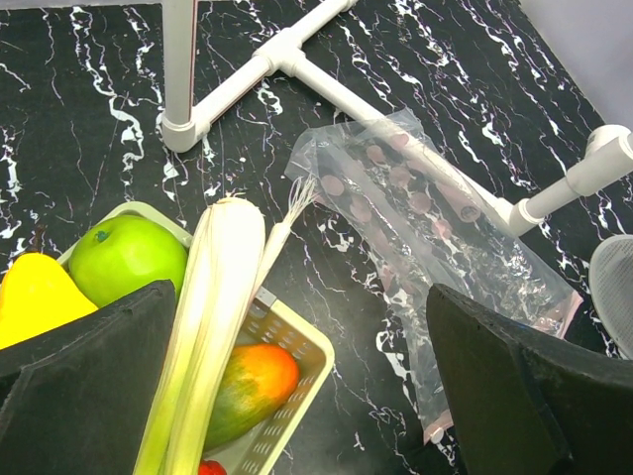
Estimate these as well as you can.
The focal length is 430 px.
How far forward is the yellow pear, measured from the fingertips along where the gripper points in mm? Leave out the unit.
52

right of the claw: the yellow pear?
no

